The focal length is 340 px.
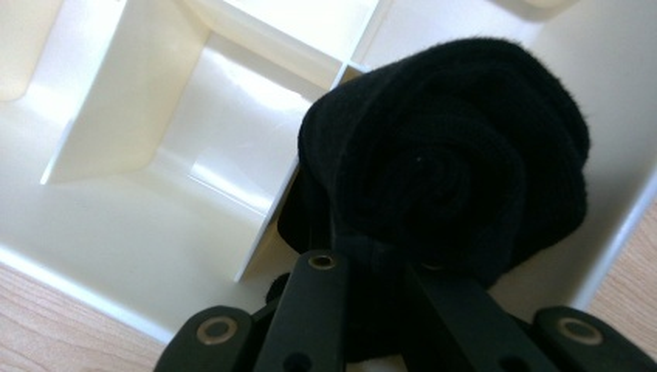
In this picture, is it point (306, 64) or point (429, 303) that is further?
point (306, 64)

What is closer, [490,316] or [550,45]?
[490,316]

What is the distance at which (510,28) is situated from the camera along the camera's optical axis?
12.8cm

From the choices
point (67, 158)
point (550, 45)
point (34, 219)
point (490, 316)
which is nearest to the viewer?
point (490, 316)

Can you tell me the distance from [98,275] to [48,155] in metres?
0.07

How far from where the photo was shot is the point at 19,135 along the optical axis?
4.47 inches

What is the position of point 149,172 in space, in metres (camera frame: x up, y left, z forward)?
(0.005, 0.073, 0.137)

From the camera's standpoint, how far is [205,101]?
0.444ft

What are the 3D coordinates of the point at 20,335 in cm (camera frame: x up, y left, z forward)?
(-6.5, 13.2, 14.5)

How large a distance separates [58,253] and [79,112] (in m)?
0.04

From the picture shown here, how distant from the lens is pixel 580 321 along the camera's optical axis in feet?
0.18

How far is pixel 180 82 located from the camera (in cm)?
13.1

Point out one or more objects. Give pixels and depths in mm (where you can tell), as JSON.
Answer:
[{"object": "black rolled cloth", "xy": [456, 146]}, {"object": "box", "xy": [146, 123], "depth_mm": 123}]

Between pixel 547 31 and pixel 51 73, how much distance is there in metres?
0.19

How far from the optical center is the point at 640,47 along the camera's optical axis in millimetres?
78

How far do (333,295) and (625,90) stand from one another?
0.259ft

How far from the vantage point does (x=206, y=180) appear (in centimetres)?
13.8

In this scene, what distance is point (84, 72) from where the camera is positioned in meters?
0.14
